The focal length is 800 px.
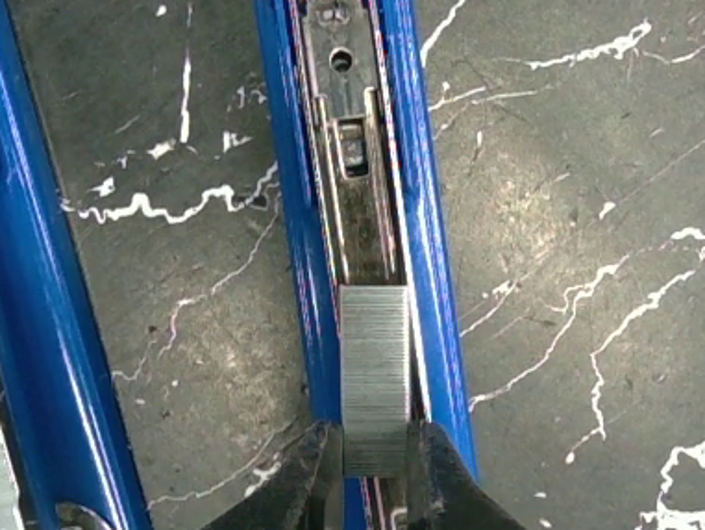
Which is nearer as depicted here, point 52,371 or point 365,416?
point 365,416

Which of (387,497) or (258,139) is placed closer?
(387,497)

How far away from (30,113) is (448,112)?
8.8 cm

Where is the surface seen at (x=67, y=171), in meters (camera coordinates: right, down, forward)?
(-0.061, -0.020, 0.181)

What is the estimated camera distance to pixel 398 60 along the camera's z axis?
15.3 centimetres

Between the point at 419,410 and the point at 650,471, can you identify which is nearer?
the point at 419,410

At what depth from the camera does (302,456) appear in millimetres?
119

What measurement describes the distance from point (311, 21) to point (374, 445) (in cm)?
7.6

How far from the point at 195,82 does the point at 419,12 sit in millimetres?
50

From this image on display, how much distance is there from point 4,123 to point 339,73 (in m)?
0.072

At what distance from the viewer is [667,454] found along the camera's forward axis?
185 millimetres

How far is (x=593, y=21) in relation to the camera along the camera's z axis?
173 millimetres

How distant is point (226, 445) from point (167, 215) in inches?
2.13

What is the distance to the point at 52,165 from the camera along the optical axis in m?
0.181

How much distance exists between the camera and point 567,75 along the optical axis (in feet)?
0.574

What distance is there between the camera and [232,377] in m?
0.186

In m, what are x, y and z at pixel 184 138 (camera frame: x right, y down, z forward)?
(-0.036, -0.027, 0.179)

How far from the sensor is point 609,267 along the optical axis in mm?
180

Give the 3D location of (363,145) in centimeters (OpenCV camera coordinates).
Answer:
(0.2, -2.1, 14.7)

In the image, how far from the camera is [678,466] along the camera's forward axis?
7.30 inches

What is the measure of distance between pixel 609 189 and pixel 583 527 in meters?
0.081
